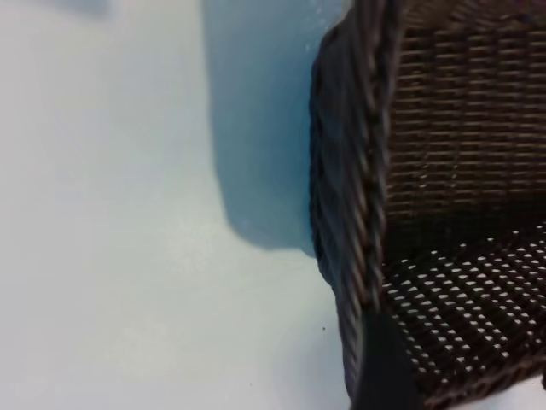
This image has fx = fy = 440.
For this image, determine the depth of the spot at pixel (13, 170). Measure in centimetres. approx. 18.3 cm
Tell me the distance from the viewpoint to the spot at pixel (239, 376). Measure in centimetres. approx. 27.1 cm
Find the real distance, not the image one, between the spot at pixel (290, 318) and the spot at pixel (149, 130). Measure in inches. approx. 5.6 in
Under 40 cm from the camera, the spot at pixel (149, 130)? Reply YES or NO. YES
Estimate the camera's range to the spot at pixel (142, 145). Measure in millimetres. approx. 198 mm
